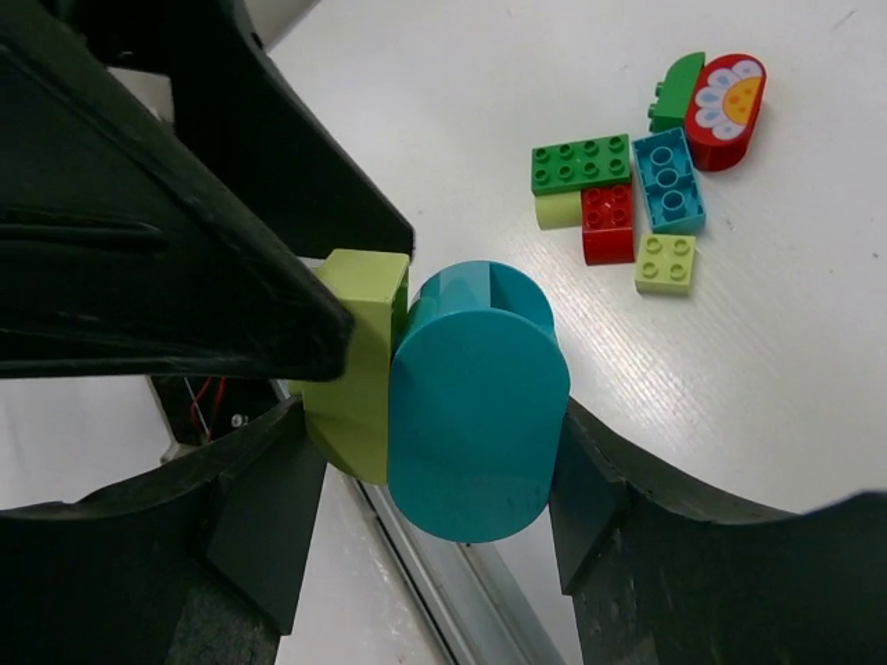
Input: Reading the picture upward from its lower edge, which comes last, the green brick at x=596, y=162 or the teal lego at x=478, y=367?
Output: The green brick.
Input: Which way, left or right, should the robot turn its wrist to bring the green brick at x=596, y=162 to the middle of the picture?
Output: Right.
